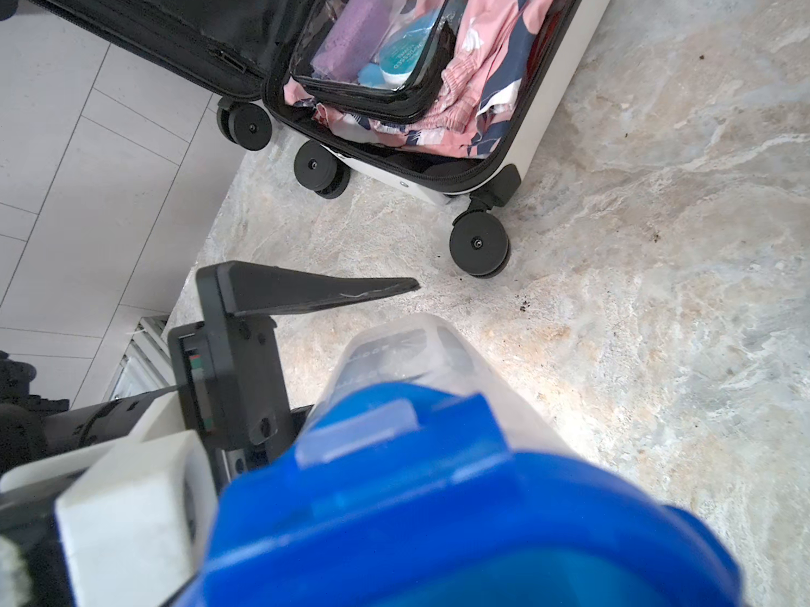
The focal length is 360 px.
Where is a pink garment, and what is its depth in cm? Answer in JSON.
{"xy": [465, 123], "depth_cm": 35.1}
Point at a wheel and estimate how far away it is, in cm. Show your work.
Position in the image: (480, 243)
Opposite edges: (480, 211), (480, 277)
Apparent size = 277 - 211 = 66 px
True size: about 6.2 cm
Depth = focal length * true size / apparent size = 360 * 6.2 / 66 = 33.8 cm
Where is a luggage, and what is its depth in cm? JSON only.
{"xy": [211, 21], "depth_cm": 42.9}
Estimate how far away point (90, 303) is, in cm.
58.6
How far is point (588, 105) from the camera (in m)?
0.38
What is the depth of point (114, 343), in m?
0.64
